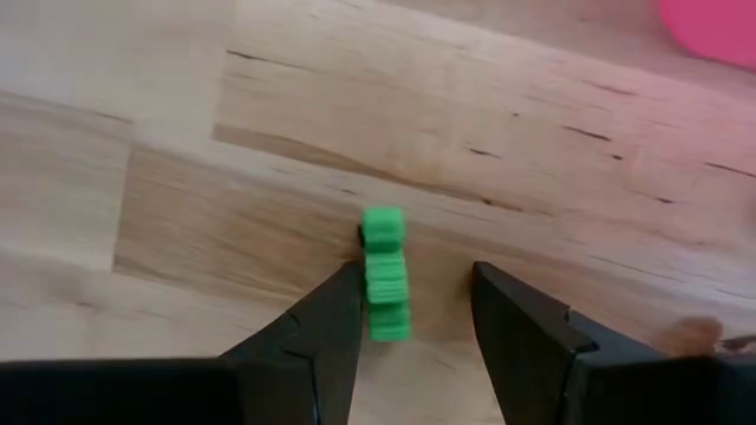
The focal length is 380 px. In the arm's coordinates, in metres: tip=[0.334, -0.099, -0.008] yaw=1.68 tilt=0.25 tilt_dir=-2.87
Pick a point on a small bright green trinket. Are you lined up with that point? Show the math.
Small bright green trinket: at (384, 272)
Spot straight below the gripper: (422, 277)
Gap right in the image ≈ -0.010 m
Gap up in the image ≈ 0.003 m
Image right, in the arm's axes = (cos(yaw), sin(yaw)) = (cos(1.68), sin(1.68)) = (-0.109, 0.994)
Image up, in the arm's axes = (-sin(yaw), cos(yaw)) = (-0.994, -0.109)
Move = gap right * image right + gap up * image up = -0.010 * (-0.109, 0.994) + 0.003 * (-0.994, -0.109) = (-0.002, -0.010) m
New position = tip + move = (0.334, -0.099) + (-0.002, -0.010) = (0.332, -0.109) m
Length of the move = sqrt((-0.002)^2 + (-0.010)^2) = 0.010 m
Lined up (within 0.02 m)? 0.010 < 0.02, so yes
